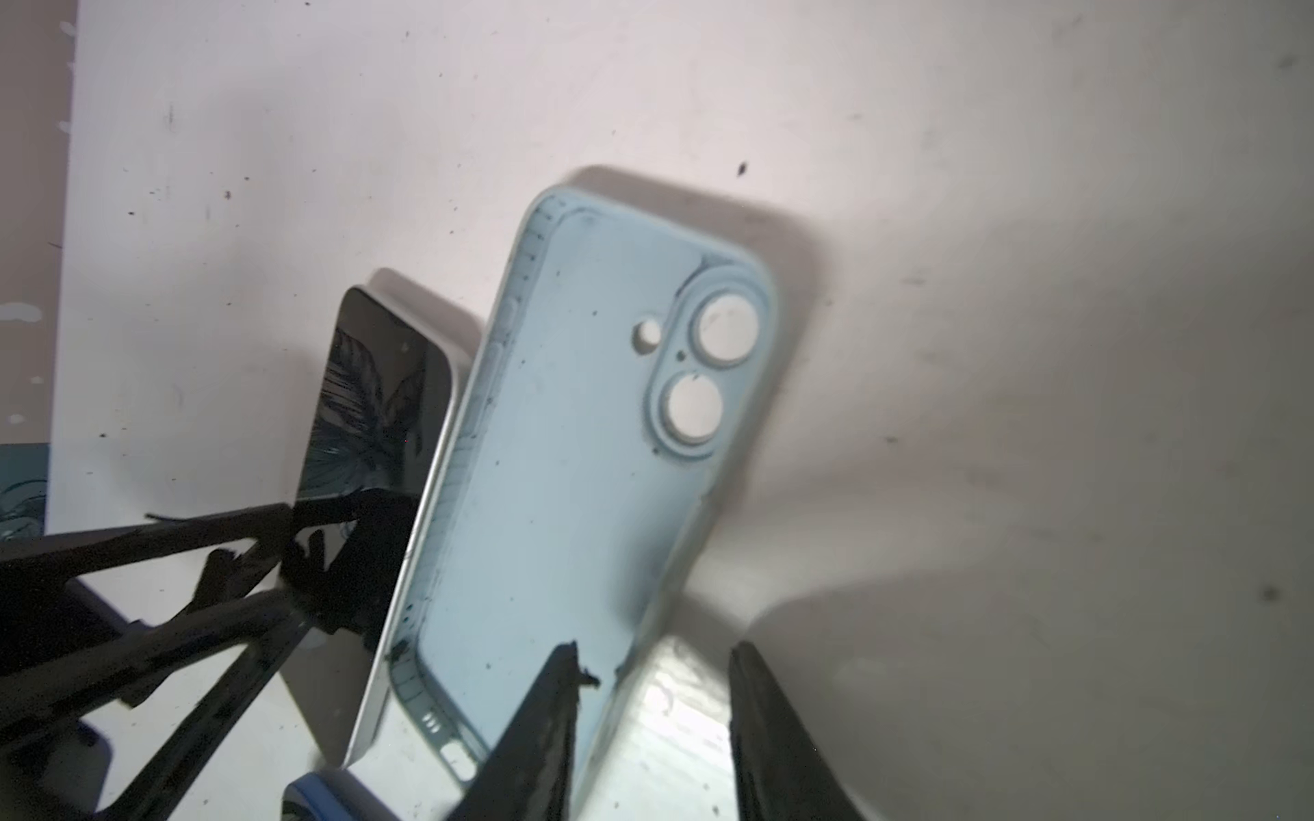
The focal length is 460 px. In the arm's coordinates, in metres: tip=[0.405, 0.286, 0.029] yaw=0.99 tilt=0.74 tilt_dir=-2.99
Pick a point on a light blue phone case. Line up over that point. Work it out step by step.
Light blue phone case: at (569, 462)
Spot straight below the gripper: (680, 641)
Error right in the picture ≈ -0.031 m
Error up in the picture ≈ 0.038 m
Picture right, in the arm's axes = (cos(yaw), sin(yaw)) = (cos(0.99), sin(0.99)) = (0.549, 0.836)
Picture up, in the arm's axes = (-sin(yaw), cos(yaw)) = (-0.836, 0.549)
Move = error right * picture right + error up * picture up = -0.031 * (0.549, 0.836) + 0.038 * (-0.836, 0.549) = (-0.049, -0.005) m
New position = tip + move = (0.405, 0.286) + (-0.049, -0.005) = (0.356, 0.281) m
Length of the move = sqrt((-0.049)^2 + (-0.005)^2) = 0.049 m
Lined up before the move (within 0.02 m)? 0.049 >= 0.02, so no
